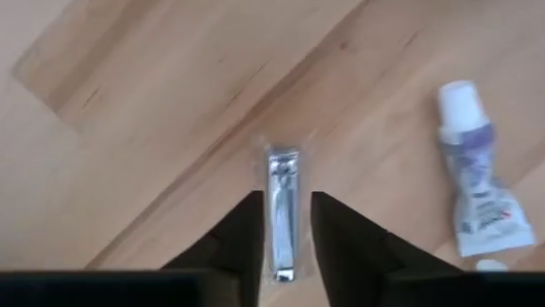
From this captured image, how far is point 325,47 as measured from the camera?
162mm

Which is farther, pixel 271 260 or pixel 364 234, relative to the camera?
pixel 271 260

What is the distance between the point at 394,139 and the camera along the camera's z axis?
0.177 metres

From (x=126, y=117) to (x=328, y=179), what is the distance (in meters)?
0.108

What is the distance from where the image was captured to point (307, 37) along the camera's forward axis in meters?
0.159

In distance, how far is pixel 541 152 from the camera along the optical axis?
18.8cm

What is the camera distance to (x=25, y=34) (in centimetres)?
14.4

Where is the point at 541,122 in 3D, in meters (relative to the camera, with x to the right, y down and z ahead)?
(0.146, -0.017, 0.183)

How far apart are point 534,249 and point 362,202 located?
117mm

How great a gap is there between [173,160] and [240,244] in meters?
0.105

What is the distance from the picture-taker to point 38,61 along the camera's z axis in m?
0.147

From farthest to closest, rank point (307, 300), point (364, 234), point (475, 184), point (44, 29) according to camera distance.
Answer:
point (307, 300) → point (475, 184) → point (44, 29) → point (364, 234)

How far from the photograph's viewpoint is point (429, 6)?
0.535 feet

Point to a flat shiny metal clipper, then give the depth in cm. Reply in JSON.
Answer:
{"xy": [283, 209], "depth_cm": 17.3}

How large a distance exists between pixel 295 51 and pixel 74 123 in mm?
114

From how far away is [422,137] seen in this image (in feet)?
0.587

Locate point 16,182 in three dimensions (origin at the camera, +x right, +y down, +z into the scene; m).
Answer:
(-0.128, 0.014, 0.158)
